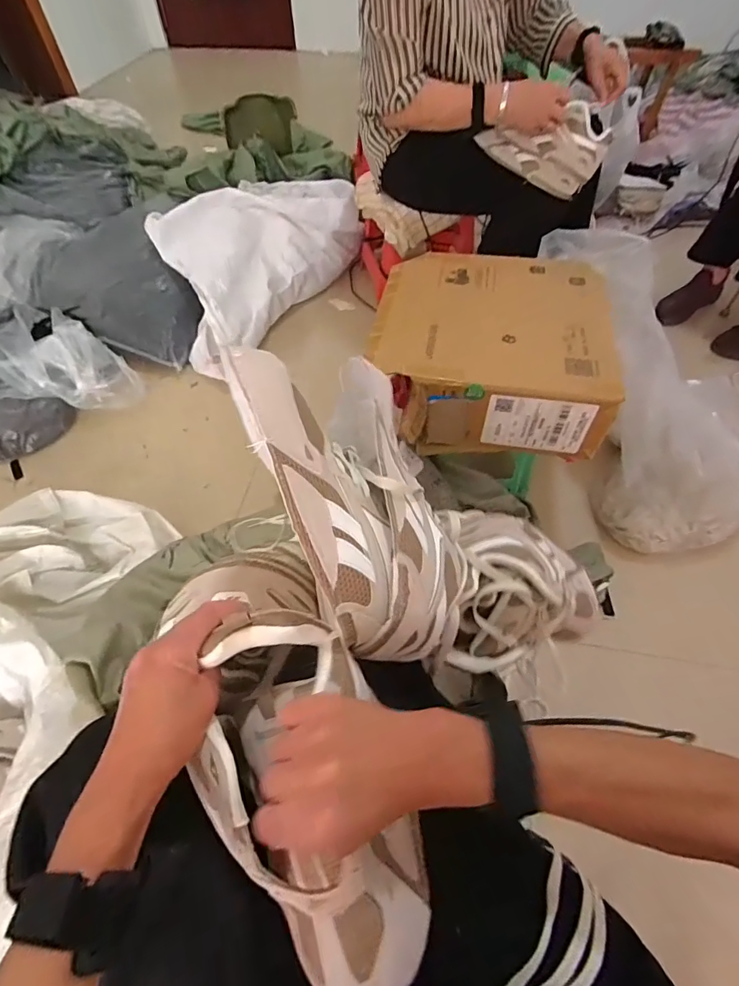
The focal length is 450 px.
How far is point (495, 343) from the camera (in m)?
0.737
